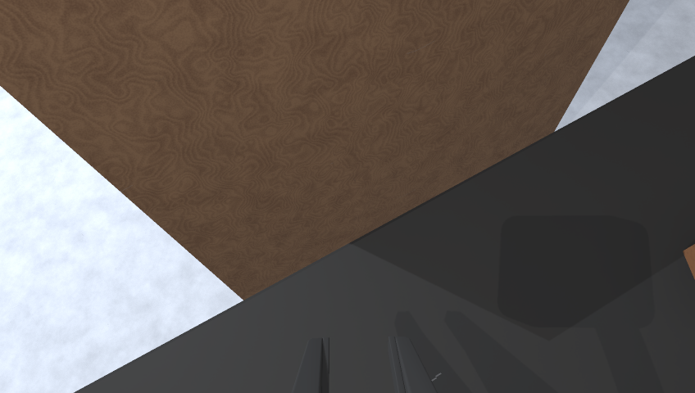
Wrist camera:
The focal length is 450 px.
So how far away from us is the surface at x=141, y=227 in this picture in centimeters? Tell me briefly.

Roughly 109.5 centimeters.

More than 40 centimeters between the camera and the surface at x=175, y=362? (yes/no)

No

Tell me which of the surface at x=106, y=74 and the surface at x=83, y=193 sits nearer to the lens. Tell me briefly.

The surface at x=106, y=74.

